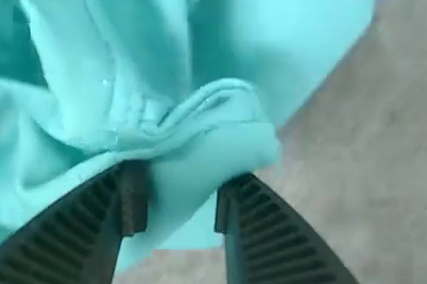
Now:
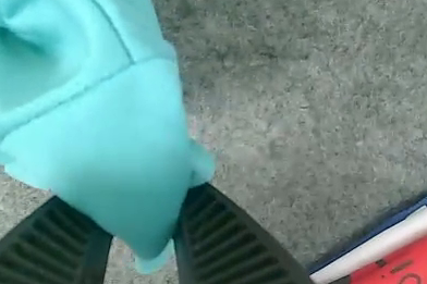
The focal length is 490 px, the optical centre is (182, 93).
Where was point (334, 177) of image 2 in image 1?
out of view
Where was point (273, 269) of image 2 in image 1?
on the gripper
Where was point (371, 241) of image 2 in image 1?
out of view
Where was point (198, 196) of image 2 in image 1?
on the gripper
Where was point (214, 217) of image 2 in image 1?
on the gripper
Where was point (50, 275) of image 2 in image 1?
on the gripper
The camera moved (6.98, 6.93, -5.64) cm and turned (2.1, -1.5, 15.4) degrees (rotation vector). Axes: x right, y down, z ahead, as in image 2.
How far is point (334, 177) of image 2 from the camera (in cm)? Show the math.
In image 1: out of view, so can't triangulate
Depth by eye: about 26.2 cm
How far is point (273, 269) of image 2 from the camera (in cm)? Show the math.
In image 1: it moves with the camera, so can't triangulate
Depth by eye: about 9.3 cm
